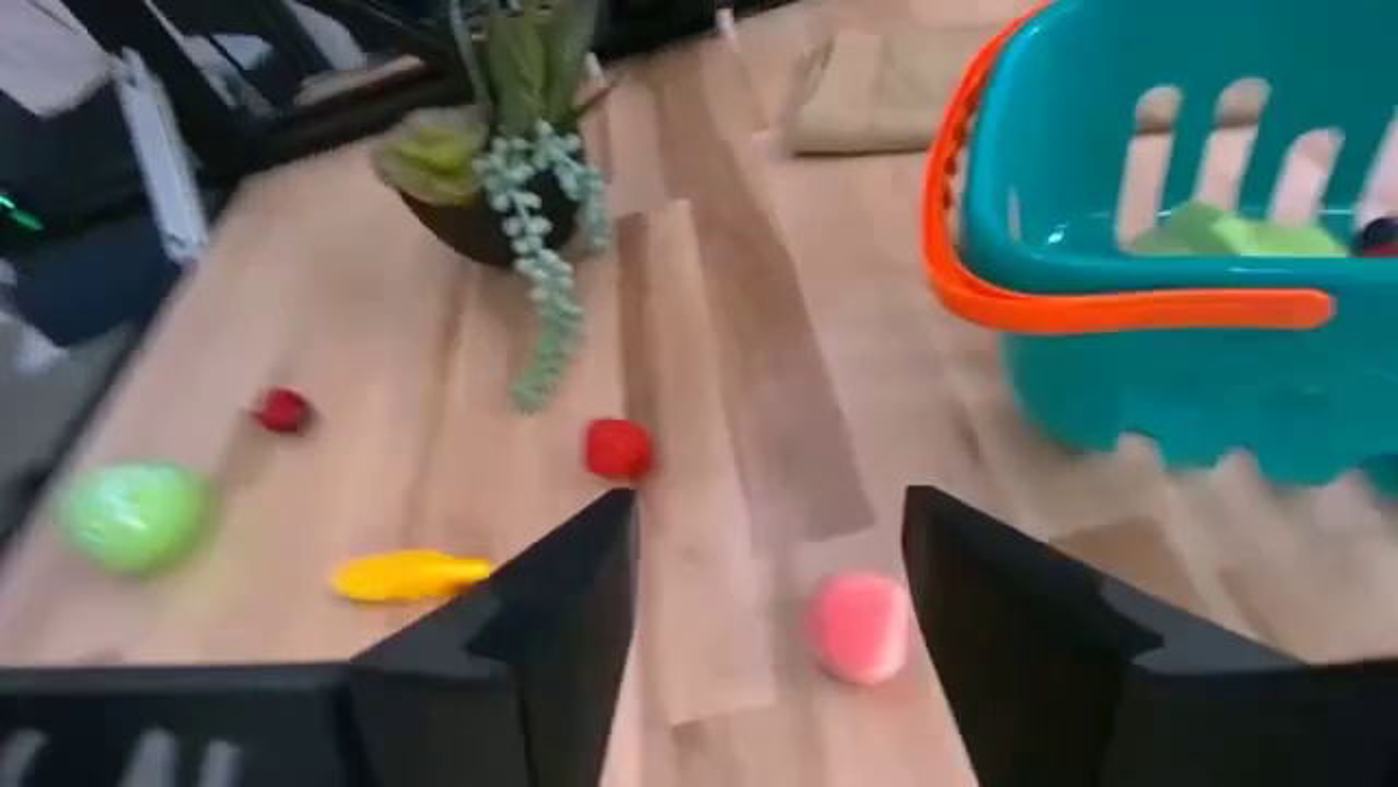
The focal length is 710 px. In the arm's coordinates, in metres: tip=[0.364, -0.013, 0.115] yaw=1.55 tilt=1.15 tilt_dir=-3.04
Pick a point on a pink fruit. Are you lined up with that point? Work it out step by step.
Pink fruit: at (861, 604)
Going straight down, the gripper lands at: (865, 760)
Offset right in the image ≈ 0.006 m
Offset up in the image ≈ 0.031 m
Image right, in the arm's axes = (cos(yaw), sin(yaw)) = (cos(1.55), sin(1.55)) = (0.021, 1.000)
Image up, in the arm's axes = (-sin(yaw), cos(yaw)) = (-1.000, 0.021)
Move = offset right × image right + offset up × image up = 0.006 × (0.021, 1.000) + 0.031 × (-1.000, 0.021) = (-0.031, 0.007) m
Goal = tip + move = (0.364, -0.013) + (-0.031, 0.007) = (0.333, -0.006) m
Distance to move = √((-0.031)² + 0.007²) = 0.032 m
Lined up (within 0.02 m)? 0.032 ≥ 0.02, so no
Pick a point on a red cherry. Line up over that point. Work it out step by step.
Red cherry: at (619, 449)
Going straight down, the gripper lands at: (865, 760)
Offset right in the image ≈ -0.076 m
Offset up in the image ≈ 0.110 m
Image right, in the arm's axes = (cos(yaw), sin(yaw)) = (cos(1.55), sin(1.55)) = (0.021, 1.000)
Image up, in the arm's axes = (-sin(yaw), cos(yaw)) = (-1.000, 0.021)
Move = offset right × image right + offset up × image up = -0.076 × (0.021, 1.000) + 0.110 × (-1.000, 0.021) = (-0.112, -0.074) m
Goal = tip + move = (0.364, -0.013) + (-0.112, -0.074) = (0.252, -0.087) m
Distance to move = √((-0.112)² + (-0.074)²) = 0.134 m
Lined up to begin with (within 0.02 m)? 0.134 ≥ 0.02, so no
